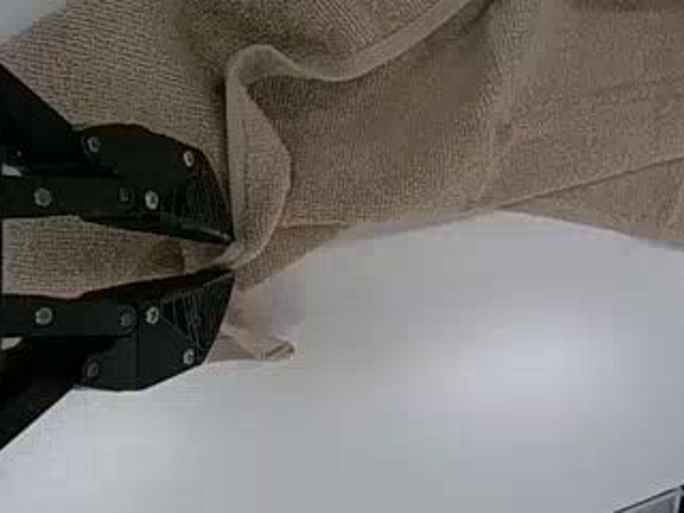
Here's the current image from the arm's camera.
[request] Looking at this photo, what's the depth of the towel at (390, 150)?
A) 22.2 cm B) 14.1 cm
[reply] A) 22.2 cm
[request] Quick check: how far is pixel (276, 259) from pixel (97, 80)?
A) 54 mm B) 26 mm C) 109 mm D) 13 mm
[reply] C) 109 mm
